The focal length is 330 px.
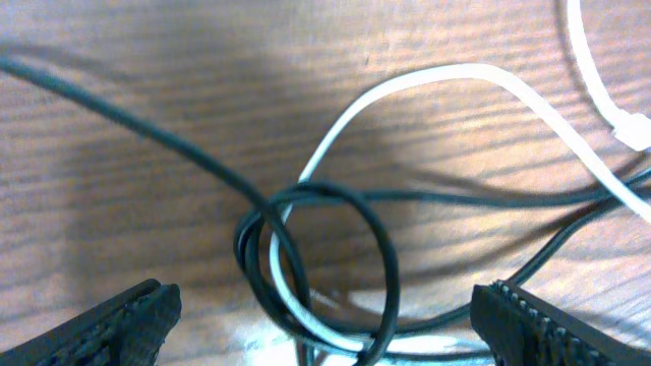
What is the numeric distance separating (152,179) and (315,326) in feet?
0.26

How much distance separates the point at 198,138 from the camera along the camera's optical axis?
0.397 feet

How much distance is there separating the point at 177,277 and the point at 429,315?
0.10 meters

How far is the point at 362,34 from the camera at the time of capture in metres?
0.14

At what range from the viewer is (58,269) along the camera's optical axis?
108 millimetres

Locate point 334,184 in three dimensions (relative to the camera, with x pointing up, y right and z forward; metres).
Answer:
(0.000, 0.002, 0.129)

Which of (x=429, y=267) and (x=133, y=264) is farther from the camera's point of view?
(x=429, y=267)

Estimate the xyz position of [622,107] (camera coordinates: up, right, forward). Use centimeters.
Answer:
(3.8, 14.6, 16.2)

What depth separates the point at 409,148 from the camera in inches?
5.39

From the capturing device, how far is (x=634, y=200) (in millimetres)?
157

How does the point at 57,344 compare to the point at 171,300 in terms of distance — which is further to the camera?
the point at 171,300

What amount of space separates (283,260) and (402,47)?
0.332 ft

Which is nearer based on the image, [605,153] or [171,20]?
[171,20]

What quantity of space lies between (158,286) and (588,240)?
0.18 m

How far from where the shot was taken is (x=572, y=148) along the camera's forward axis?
153 millimetres

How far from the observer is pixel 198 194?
11.9cm

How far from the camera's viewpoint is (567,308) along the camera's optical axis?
0.14 metres
